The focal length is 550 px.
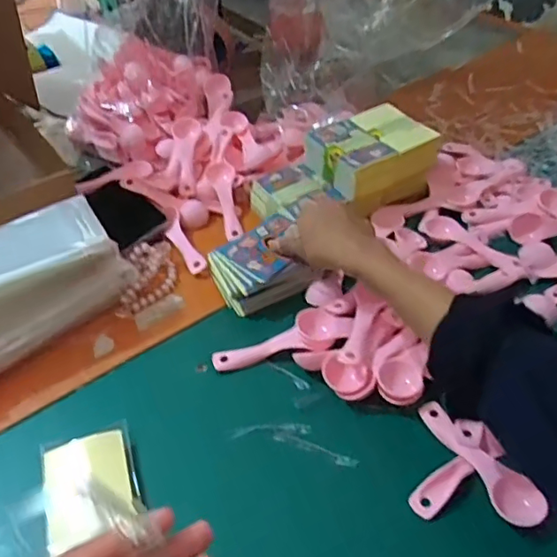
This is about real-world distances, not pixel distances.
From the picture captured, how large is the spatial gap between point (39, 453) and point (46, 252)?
0.559 ft

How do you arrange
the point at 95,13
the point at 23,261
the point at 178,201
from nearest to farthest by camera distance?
the point at 23,261 → the point at 178,201 → the point at 95,13

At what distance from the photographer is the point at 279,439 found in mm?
439

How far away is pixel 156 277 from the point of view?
1.848 feet

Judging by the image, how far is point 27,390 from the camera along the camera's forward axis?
0.482 meters

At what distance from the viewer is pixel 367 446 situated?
428 millimetres

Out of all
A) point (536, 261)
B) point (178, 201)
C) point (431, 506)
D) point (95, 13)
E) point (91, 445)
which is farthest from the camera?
point (95, 13)

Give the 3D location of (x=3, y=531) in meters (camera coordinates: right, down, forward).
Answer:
(-0.193, 0.178, 0.385)

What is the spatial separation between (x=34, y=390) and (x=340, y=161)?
1.243 ft

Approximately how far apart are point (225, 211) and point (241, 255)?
10.7cm

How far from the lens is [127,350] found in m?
0.515

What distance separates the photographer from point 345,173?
1.954 feet

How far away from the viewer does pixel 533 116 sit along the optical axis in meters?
0.733

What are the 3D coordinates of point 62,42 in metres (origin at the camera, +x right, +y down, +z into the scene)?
(-0.405, -0.441, 1.028)

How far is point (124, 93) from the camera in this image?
700mm

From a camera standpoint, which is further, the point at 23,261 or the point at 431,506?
the point at 23,261

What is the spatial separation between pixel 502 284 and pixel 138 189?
1.359 ft

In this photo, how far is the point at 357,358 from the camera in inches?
17.61

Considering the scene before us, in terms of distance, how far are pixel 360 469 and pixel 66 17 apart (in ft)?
3.213

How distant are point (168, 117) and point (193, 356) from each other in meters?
0.355

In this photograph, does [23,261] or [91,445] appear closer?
[91,445]

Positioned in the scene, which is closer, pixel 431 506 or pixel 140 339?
pixel 431 506

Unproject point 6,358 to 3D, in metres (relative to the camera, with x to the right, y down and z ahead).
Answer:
(-0.238, 0.070, 0.481)
